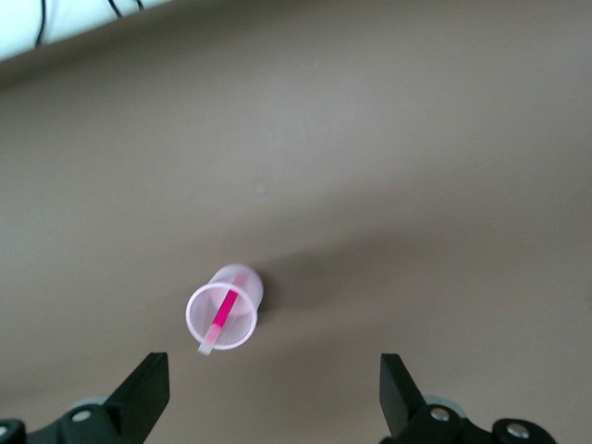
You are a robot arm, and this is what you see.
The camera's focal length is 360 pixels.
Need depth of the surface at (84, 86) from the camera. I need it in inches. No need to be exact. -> 20 in, roughly.
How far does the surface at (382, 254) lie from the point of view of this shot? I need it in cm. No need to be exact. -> It's 54 cm away.
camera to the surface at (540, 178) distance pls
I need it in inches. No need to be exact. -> 20 in, roughly.
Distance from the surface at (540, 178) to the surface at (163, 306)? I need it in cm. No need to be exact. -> It comes to 59 cm.
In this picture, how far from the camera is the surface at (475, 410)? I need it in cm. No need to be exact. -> 58 cm, roughly.
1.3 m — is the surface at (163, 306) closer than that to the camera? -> yes
